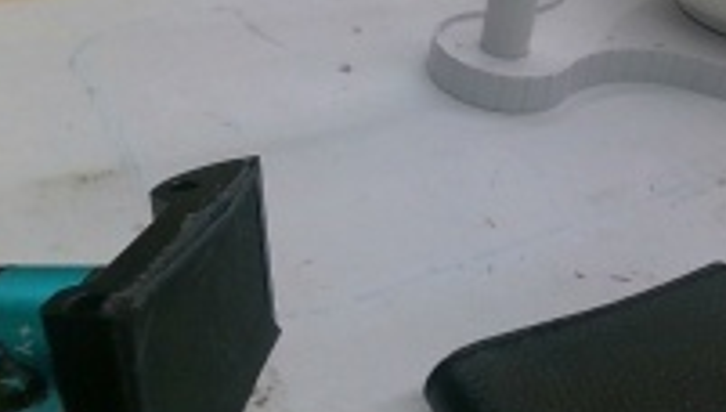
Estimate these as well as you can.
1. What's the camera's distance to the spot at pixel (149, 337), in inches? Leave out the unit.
3
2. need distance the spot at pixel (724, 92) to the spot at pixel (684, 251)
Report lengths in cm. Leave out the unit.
11
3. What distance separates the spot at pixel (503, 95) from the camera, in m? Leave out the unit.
0.30
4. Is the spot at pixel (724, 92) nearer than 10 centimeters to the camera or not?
No
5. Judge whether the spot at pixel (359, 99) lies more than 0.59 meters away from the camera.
No
